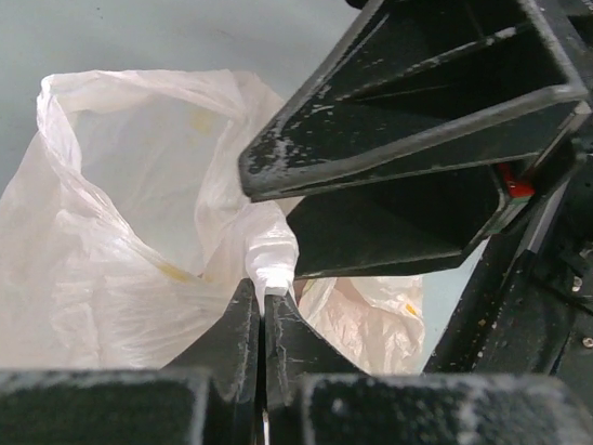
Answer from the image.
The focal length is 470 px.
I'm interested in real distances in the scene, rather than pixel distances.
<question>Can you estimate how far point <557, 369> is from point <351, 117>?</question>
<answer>0.377 m</answer>
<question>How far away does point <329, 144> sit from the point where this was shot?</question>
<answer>0.119 m</answer>
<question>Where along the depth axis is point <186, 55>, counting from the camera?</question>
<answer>0.555 m</answer>
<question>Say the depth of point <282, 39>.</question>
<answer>0.597 m</answer>
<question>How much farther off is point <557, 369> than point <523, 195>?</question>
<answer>0.251 m</answer>
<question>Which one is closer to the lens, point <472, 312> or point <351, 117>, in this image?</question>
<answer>point <351, 117></answer>
